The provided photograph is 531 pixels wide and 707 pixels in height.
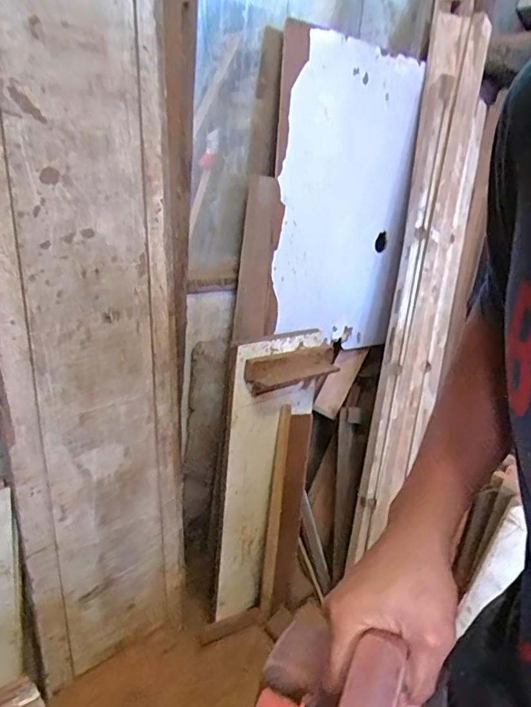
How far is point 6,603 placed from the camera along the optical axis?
1.071 metres

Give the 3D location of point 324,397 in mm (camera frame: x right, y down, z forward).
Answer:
(198, 148, 1688)

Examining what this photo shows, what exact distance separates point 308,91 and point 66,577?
133.1 cm

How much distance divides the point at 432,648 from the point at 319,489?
1.407 m

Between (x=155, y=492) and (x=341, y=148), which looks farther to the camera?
(x=341, y=148)

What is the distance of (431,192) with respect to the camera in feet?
4.715

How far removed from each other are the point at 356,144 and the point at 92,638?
150.2cm

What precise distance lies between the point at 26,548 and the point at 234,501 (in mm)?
524

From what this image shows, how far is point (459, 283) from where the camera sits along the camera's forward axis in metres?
1.522

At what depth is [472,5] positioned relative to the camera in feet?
4.795

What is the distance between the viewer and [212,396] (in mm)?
1447

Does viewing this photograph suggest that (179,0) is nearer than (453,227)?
Yes

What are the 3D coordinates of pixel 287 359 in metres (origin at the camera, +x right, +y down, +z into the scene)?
(0.063, 0.017, 1.419)

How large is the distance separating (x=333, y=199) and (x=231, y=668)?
1.362 metres

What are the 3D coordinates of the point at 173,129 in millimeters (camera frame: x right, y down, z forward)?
(-202, -494, 1105)

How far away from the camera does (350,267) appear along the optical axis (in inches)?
62.49

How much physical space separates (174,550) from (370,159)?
1255 mm

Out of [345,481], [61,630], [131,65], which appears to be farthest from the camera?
[345,481]

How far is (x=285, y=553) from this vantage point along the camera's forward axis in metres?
1.608

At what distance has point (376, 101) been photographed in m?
1.450

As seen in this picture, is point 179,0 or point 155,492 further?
point 155,492

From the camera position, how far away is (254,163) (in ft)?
4.113

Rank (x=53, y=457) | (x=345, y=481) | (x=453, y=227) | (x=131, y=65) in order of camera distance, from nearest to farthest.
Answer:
(x=131, y=65) < (x=53, y=457) < (x=453, y=227) < (x=345, y=481)
